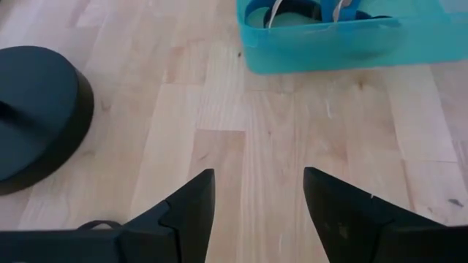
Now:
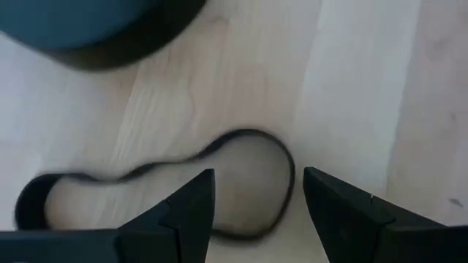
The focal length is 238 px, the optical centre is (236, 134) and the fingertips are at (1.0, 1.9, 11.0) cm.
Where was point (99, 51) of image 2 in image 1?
[8, 183]
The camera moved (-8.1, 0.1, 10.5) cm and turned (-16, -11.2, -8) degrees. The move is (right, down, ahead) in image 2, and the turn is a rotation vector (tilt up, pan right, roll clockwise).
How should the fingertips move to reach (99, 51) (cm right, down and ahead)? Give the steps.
Match in image 1: (8, 183)
Lens distortion: small
Without the rotation = (8, 183) rotated by (16, 11.2, 8) degrees = (84, 89)
Shift in y = 89 - 51 = 38 px
Pixels from centre = 89 - 134 = -45 px
Depth = (focal length · move down - pixels from centre · move ahead) / shift = (238 · 0.1 - (-45) · 10.5) / 38 = (23.8 - (-472.5)) / 38 = 496.3 / 38 = 13.1 cm
Right of the camera = (x - centre x) · depth / focal length = (99 - 236) · 13.1 / 238 = -7.5 cm
Down from the camera = (y - centre y) · depth / focal length = (51 - 134) · 13.1 / 238 = -4.6 cm
Offset = (right, down, depth) - fingertips = (-7.5, -4.6, 13.1) - (1.0, 1.9, 11.0) = (-8.5, -6.5, 2.1) cm
Would the fingertips close on that exact spot? no
